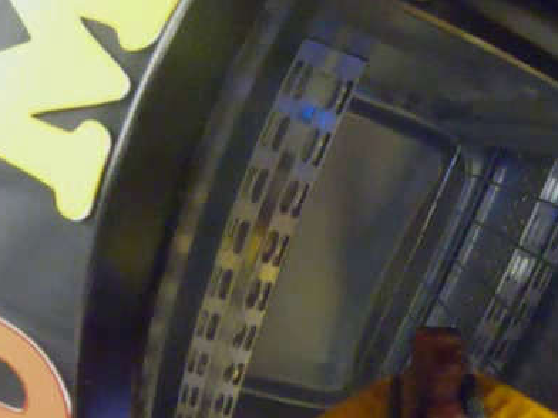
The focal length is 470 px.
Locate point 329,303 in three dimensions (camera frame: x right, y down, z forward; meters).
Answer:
(0.049, 0.110, 0.455)

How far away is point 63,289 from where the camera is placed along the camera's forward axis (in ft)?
1.58

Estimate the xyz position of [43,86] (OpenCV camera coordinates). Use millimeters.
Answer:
(-292, -155, 470)

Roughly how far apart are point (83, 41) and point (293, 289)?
0.39m

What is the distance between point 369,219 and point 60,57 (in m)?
0.42

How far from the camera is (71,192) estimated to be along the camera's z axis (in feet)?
1.57

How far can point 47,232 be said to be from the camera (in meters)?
0.48

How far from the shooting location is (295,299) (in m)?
0.45

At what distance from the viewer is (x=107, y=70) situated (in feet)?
1.51

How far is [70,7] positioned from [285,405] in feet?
1.81

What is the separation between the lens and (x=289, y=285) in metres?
0.46

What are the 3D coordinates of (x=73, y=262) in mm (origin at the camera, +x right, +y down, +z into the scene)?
(-240, 66, 480)

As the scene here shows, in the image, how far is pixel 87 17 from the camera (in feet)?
1.49

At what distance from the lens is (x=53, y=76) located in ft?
1.53

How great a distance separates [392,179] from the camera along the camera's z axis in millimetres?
451
